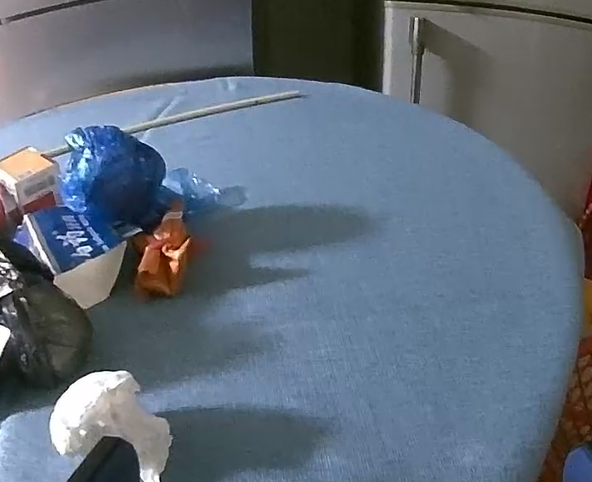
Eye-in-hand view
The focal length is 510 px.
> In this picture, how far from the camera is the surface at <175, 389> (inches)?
9.7
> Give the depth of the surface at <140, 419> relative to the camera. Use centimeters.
19.5
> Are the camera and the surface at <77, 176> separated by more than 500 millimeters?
No
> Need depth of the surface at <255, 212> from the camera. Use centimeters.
40.2
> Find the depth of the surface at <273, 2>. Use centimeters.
143.1
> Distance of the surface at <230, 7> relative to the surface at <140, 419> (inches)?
30.7
